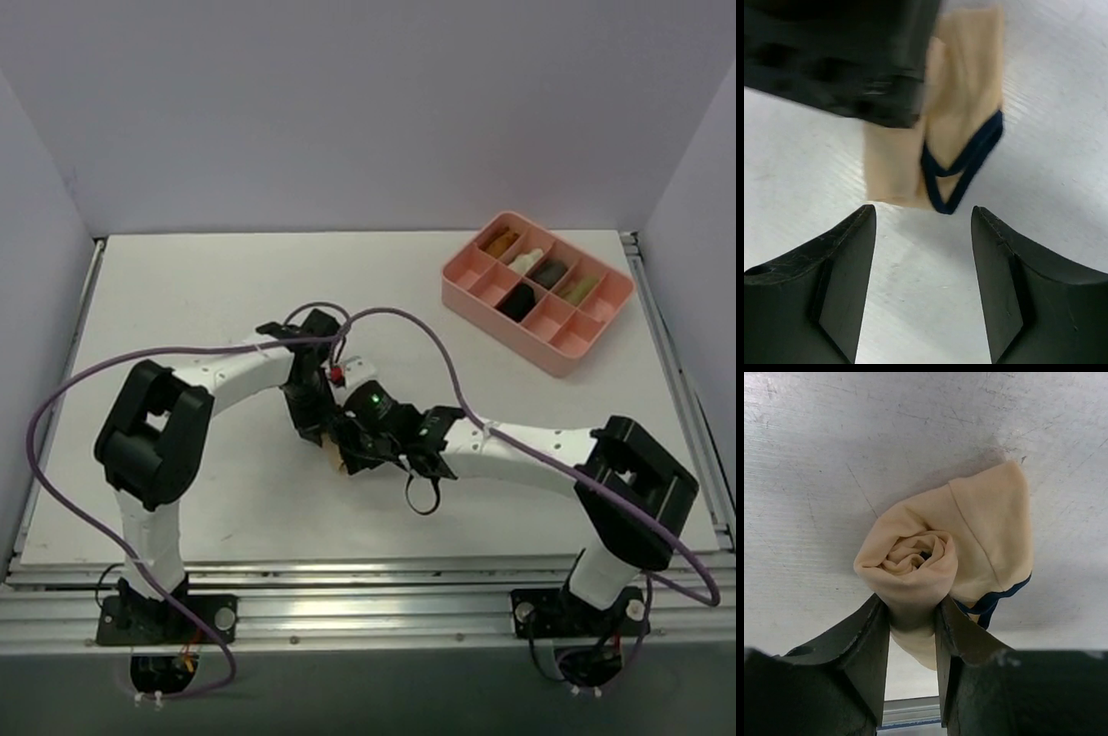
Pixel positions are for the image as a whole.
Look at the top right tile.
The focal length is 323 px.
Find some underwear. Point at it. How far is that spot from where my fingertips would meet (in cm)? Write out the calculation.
Where the fingertips would meet: pixel (917, 207), depth ≈ 14.9 cm
Underwear: pixel (969, 86), depth ≈ 17.7 cm
Ahead = object depth - fingertip depth = 17.7 - 14.9 = 2.8 cm
Right of the fingertips ≈ 2.8 cm
Down from the fingertips ≈ -6.3 cm
Distance = √(ahead² + right² + down²) = √(2.8² + 2.8² + (-6.3)²) = 7.4 cm
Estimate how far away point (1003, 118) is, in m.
0.185
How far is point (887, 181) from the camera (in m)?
0.190
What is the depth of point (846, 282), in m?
0.096
